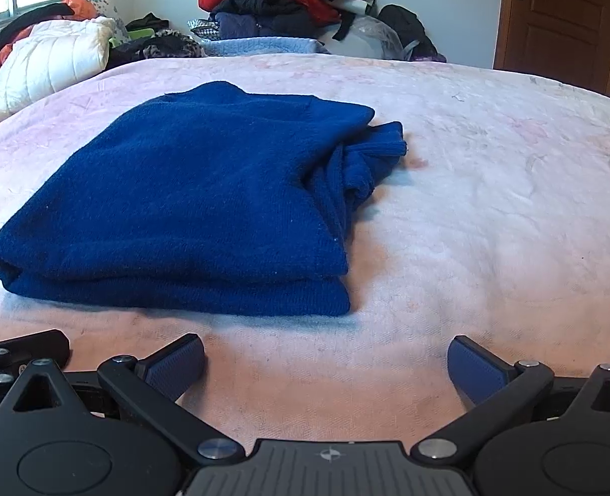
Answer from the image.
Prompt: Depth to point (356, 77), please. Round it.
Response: ~51 cm

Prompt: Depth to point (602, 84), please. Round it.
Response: ~160 cm

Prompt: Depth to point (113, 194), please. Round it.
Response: ~20 cm

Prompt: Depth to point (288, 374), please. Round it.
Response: ~14 cm

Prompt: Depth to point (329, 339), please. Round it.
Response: ~16 cm

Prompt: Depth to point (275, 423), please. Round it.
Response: ~13 cm

